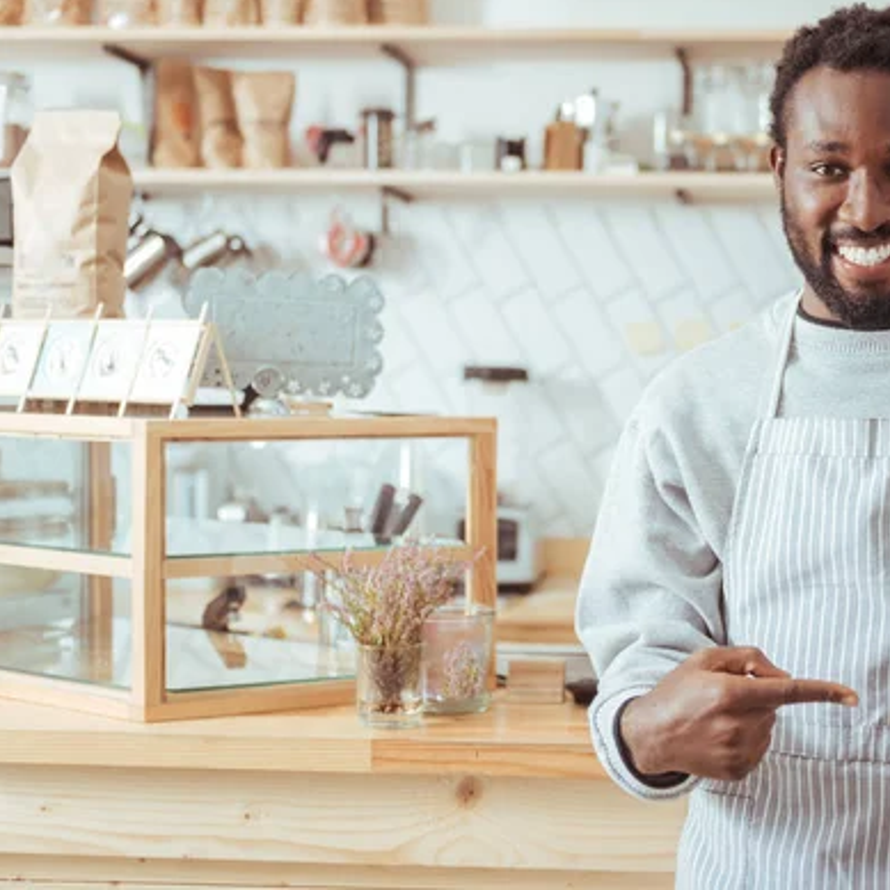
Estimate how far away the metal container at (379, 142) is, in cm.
398.2
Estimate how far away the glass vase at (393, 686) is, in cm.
190.7
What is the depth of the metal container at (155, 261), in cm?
408.8
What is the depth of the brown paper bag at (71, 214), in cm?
209.4
